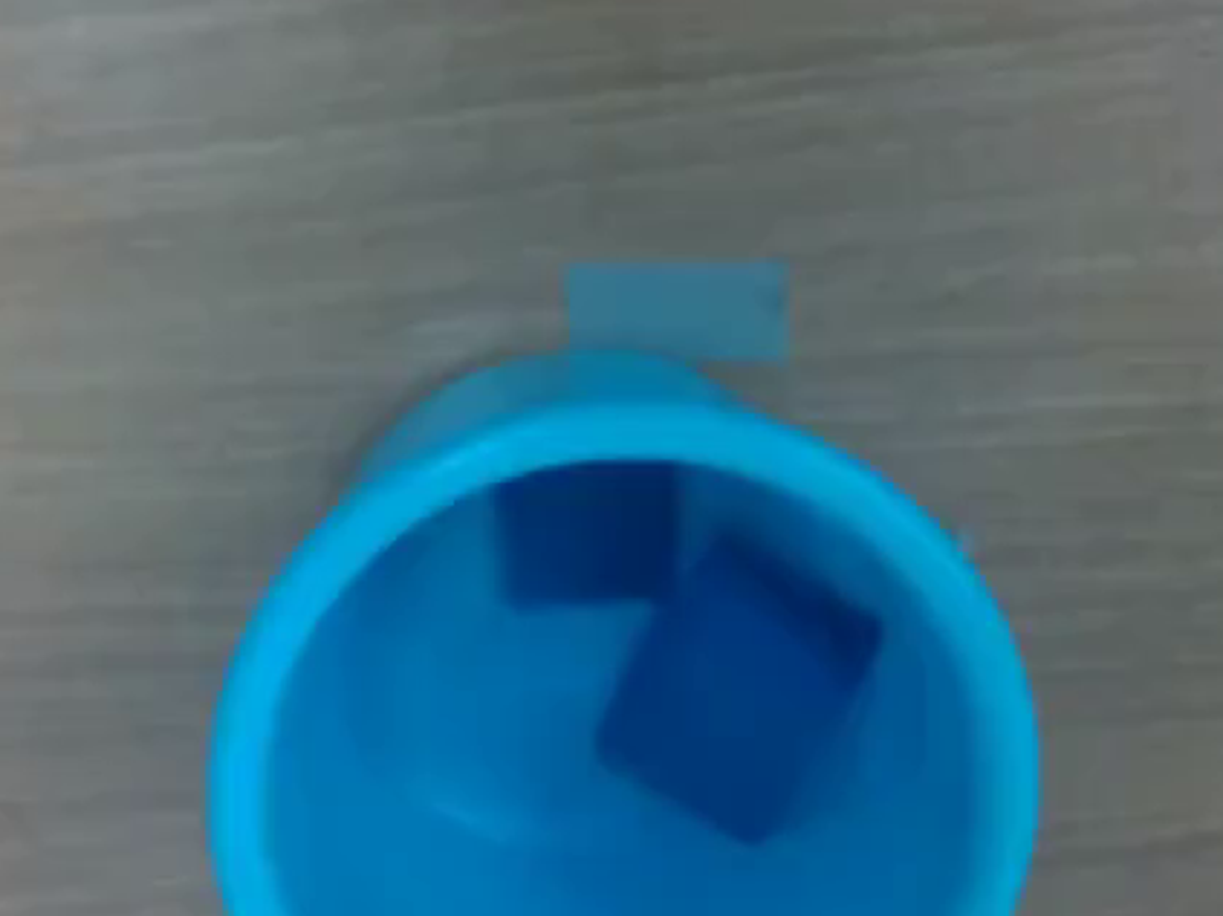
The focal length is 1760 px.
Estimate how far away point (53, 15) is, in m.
0.26
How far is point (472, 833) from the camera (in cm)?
28.3
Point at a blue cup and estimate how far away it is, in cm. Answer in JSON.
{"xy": [625, 686], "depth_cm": 27.2}
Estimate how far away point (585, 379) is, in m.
0.23
